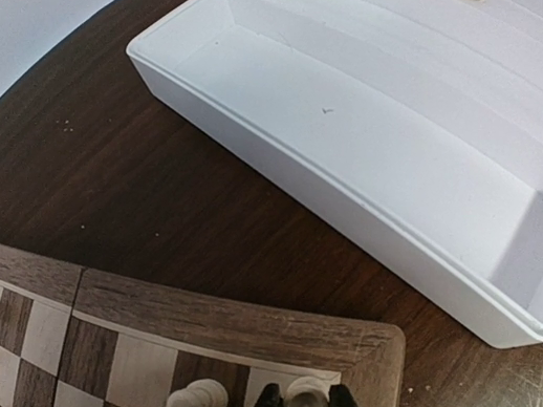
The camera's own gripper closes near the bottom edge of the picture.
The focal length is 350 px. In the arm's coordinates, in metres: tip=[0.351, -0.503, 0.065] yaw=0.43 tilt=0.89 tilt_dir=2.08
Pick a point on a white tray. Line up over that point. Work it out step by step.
White tray: pixel (446, 125)
Spot straight below the gripper: (308, 399)
Offset right in the picture ~ 0.073 m
Offset up in the picture ~ 0.132 m
Picture right, in the arm's axes = (cos(yaw), sin(yaw)) = (cos(0.43), sin(0.43)) = (0.909, 0.417)
Picture up, in the arm's axes = (-sin(yaw), cos(yaw)) = (-0.417, 0.909)
Move = offset right * picture right + offset up * picture up = 0.073 * (0.909, 0.417) + 0.132 * (-0.417, 0.909) = (0.011, 0.150) m
New position = tip + move = (0.351, -0.503) + (0.011, 0.150) = (0.362, -0.353) m
Length of the move = sqrt(0.011**2 + 0.150**2) = 0.150 m
Lined up before moving (within 0.02 m)? 0.150 >= 0.02, so no
